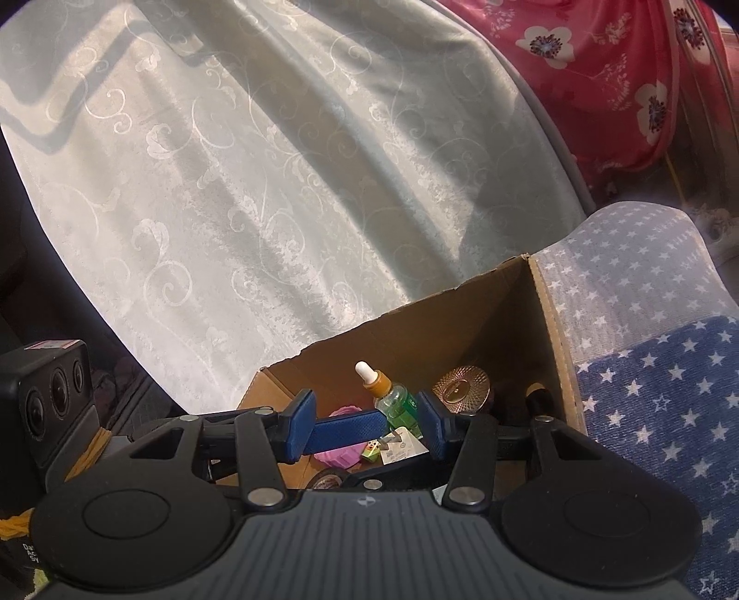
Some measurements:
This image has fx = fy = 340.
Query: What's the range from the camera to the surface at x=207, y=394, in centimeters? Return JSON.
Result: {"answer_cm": 46.3}
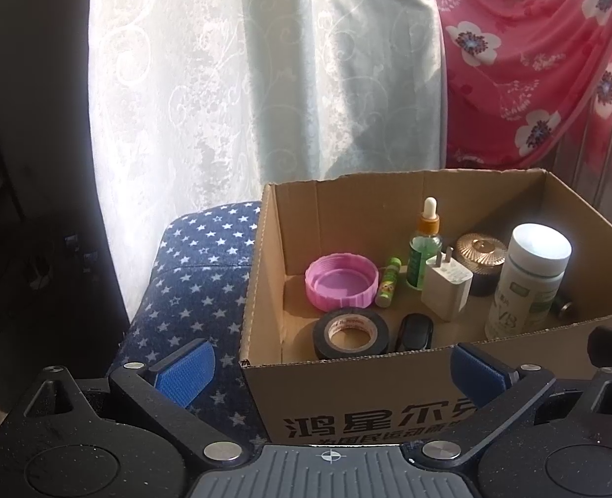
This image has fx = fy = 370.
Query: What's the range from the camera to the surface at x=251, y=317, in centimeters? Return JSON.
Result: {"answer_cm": 19.7}
